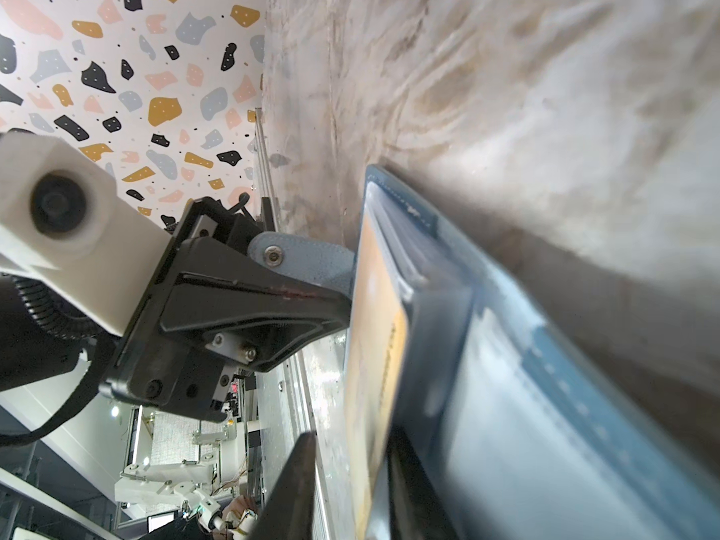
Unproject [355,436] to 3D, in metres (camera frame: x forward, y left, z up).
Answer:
(0.119, 0.002, -0.053)

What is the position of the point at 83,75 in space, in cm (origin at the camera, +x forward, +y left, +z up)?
(48.6, 41.7, 27.5)

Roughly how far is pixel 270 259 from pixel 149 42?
50.9cm

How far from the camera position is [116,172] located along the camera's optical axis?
1.970 feet

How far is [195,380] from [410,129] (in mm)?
149

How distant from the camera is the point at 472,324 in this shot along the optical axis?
73mm

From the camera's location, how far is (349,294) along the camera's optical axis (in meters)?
0.158

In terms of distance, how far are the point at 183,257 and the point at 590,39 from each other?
0.160 m

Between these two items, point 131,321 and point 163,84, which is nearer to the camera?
point 131,321

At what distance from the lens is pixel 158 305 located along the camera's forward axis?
0.487 ft

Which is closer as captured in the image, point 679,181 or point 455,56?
point 679,181

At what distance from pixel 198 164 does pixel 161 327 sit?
578 millimetres

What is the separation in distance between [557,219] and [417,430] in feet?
0.181

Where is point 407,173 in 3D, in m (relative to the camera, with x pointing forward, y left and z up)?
(0.115, -0.016, 0.031)

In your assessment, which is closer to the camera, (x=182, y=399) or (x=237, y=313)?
(x=237, y=313)

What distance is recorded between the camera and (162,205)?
0.672m

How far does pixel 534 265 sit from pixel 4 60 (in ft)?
2.339

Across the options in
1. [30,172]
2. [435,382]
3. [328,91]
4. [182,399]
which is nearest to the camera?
[435,382]

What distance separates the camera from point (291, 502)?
0.070 meters

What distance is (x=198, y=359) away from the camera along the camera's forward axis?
0.555ft

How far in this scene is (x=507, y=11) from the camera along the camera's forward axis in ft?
0.236

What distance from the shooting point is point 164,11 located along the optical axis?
0.458m

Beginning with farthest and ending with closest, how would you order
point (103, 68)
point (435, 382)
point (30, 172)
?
point (103, 68) → point (30, 172) → point (435, 382)
